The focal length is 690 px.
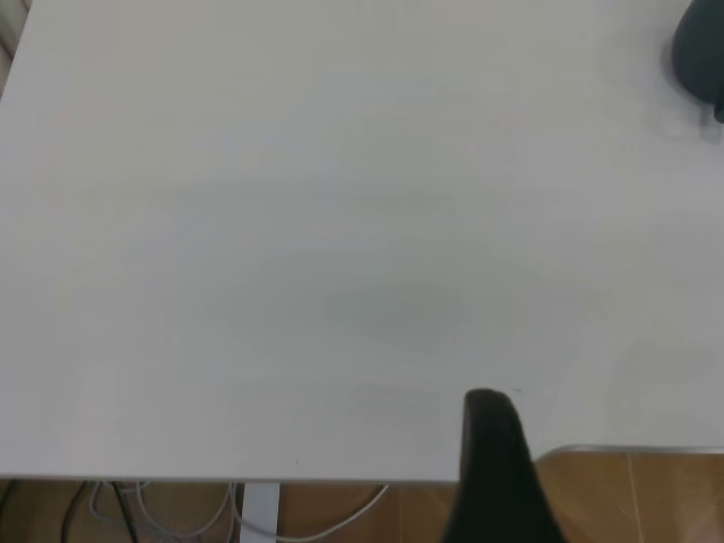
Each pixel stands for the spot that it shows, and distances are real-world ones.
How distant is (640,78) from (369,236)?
26.8 cm

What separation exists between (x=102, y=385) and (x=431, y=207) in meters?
0.27

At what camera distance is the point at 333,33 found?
23.92 inches

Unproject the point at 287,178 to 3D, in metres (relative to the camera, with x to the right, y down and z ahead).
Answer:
(-0.065, -0.080, 0.546)

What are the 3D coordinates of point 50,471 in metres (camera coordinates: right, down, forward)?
(-0.207, 0.125, 0.454)

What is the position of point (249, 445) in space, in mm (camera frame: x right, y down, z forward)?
(-79, 109, 458)

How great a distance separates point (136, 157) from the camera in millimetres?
557

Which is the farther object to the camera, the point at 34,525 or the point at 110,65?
the point at 34,525

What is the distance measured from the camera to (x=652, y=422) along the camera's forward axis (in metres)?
0.46

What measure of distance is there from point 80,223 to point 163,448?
190 millimetres

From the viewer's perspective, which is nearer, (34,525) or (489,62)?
(489,62)

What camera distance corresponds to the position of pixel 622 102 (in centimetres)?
56.9

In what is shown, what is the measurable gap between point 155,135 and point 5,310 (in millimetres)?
177

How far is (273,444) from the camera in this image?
458 mm

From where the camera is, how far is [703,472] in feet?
4.13

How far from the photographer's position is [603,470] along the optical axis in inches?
49.76

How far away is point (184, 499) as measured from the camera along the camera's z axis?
126.4cm

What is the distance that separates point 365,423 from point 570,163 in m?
0.26

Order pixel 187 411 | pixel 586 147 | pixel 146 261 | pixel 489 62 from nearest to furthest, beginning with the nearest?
pixel 187 411 < pixel 146 261 < pixel 586 147 < pixel 489 62

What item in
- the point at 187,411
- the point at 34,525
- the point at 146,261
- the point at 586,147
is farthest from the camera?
the point at 34,525

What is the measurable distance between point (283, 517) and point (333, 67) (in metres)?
0.89

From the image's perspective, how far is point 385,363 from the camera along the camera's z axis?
0.48m
